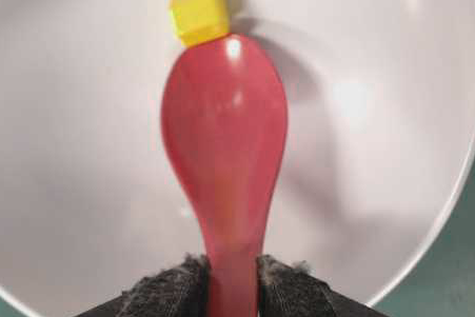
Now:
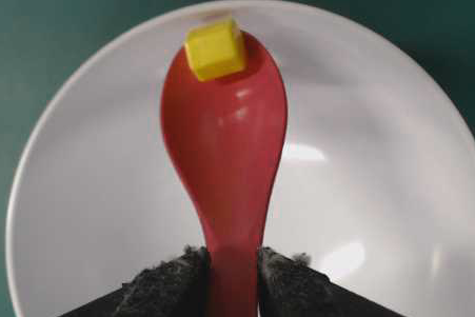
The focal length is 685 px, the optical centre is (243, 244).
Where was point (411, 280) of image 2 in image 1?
[379, 104]
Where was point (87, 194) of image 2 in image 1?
out of view
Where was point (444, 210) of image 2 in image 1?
[423, 17]
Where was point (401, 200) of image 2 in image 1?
[371, 3]
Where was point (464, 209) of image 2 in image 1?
[447, 17]
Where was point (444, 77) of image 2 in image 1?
out of view
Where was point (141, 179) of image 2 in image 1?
out of view
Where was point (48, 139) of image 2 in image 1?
out of view
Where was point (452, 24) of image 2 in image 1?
out of view
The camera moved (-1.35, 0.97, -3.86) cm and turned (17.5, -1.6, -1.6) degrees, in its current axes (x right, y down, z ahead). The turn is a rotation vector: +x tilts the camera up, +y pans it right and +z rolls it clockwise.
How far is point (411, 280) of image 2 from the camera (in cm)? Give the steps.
In image 1: (379, 104)
Lens distortion: small
Corrected for the turn = (379, 104) rotated by (-17.5, 1.6, 1.6) degrees = (398, 319)
Parallax in y = 319 - 280 = 39 px
Pixels from centre = 319 - 244 = 75 px
Depth = (focal length * move down - pixels from centre * move ahead) / parallax = (685 * 0.97 - 75 * (-3.86)) / 39 = (664.45 - (-289.5)) / 39 = 953.95 / 39 = 24.5 cm
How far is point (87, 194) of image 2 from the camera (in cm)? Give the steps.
In image 1: out of view, so can't triangulate
Depth by eye ≈ 24.6 cm
